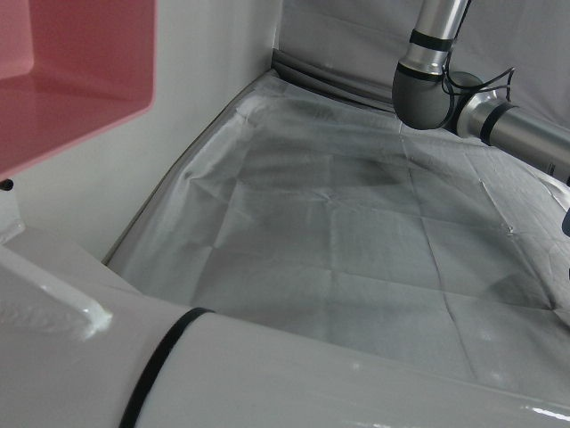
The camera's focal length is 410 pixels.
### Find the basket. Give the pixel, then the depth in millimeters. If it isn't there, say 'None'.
71,80, 328 millimeters

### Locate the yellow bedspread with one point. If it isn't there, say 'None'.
None

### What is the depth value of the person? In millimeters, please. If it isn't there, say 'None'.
None

